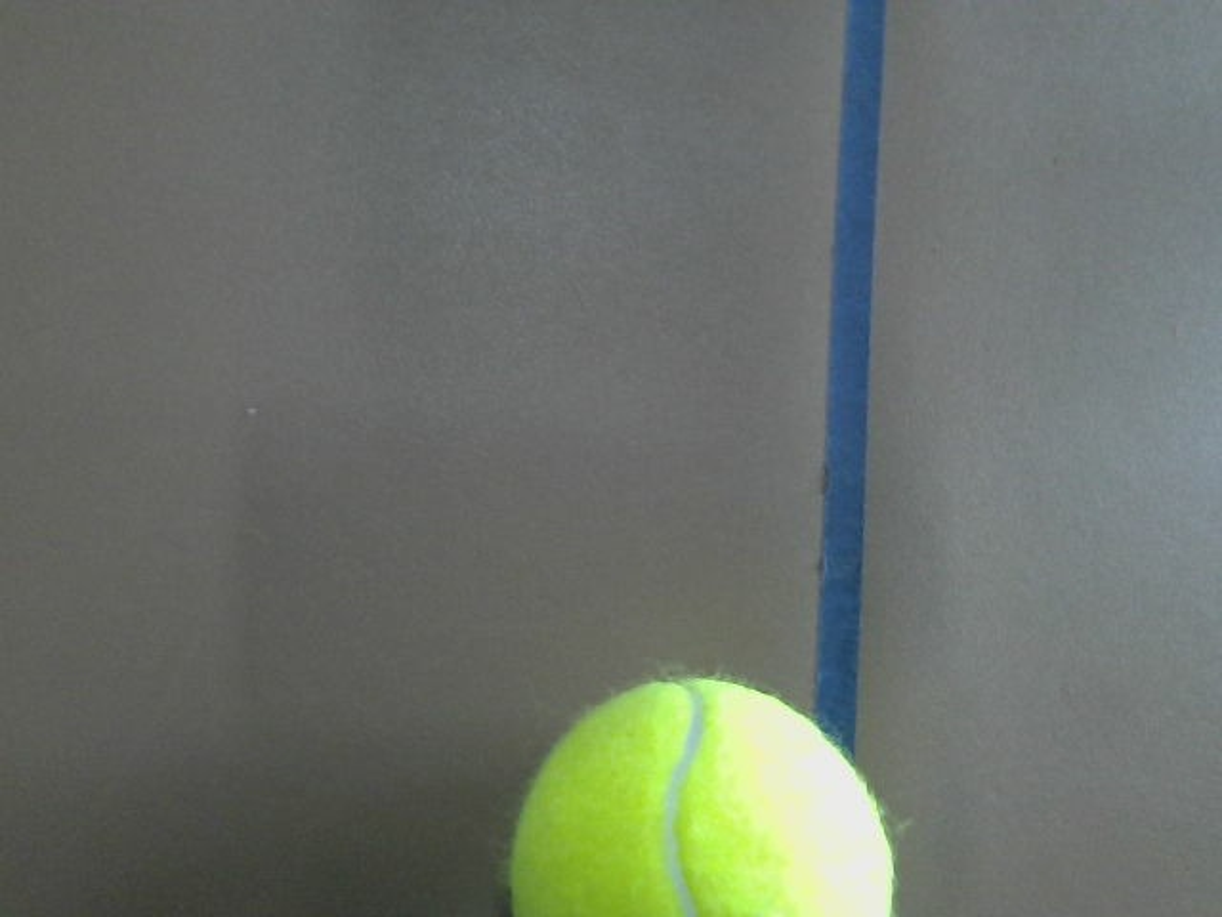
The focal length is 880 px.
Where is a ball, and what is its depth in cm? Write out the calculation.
Position in the image: (694, 797)
Edges: (527, 797), (871, 797)
Size in the image = 871 - 527 = 344 px
Physical size ≈ 6.0 cm
Distance from the camera = focal length · physical size / size in the image = 880 · 6.0 / 344 = 15.3 cm
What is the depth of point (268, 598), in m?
0.19
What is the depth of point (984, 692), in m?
0.21
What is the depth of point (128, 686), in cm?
18.8
